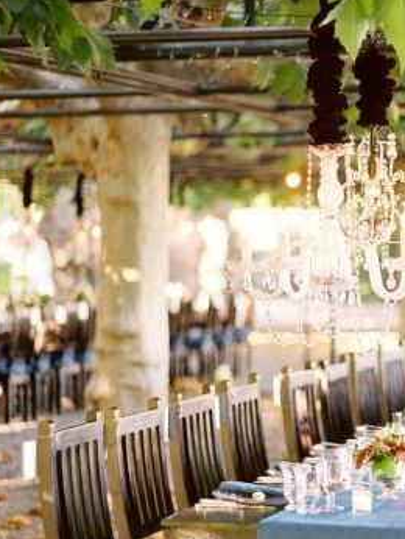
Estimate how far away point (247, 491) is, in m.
4.922
